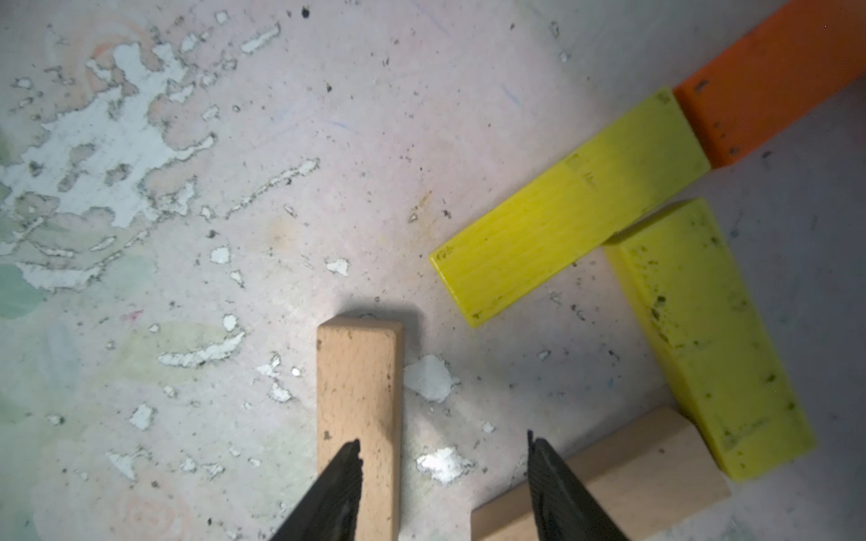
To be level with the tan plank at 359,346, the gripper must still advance 2.4 cm.
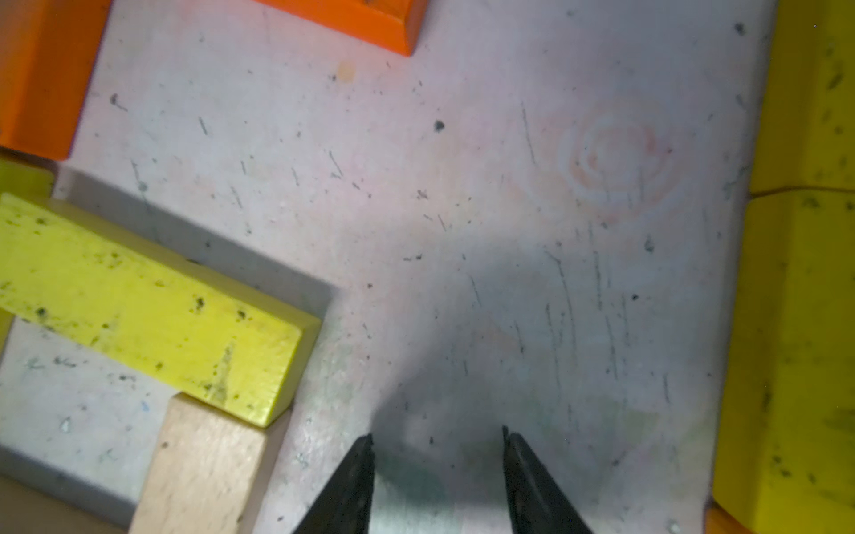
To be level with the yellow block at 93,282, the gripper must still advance 1.2 cm.
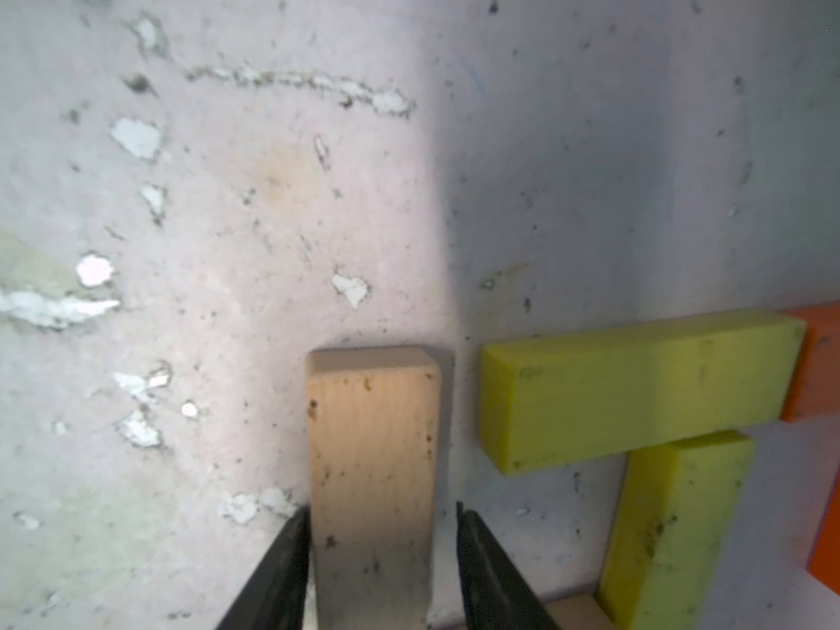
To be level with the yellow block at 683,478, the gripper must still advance 1.0 cm.
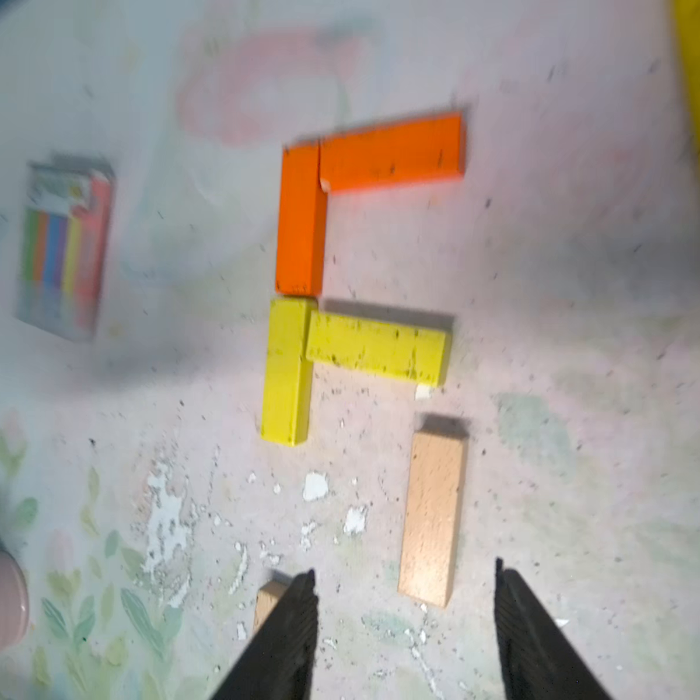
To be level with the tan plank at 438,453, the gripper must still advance 11.3 cm.
